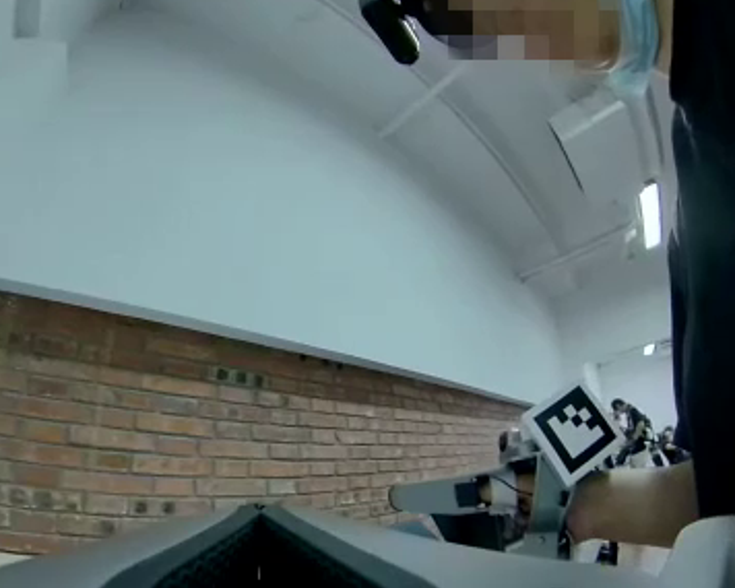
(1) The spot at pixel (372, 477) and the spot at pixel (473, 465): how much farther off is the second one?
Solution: 0.67 m
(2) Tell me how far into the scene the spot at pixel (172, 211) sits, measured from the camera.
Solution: 0.81 m
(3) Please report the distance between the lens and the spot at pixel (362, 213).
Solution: 1.58 m
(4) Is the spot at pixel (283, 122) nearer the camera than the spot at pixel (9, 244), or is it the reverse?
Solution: the spot at pixel (9, 244)
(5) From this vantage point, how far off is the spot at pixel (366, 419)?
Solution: 1.28 m
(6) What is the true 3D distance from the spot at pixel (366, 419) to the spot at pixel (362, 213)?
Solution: 0.97 m
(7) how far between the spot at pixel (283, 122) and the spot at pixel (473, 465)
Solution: 2.20 m
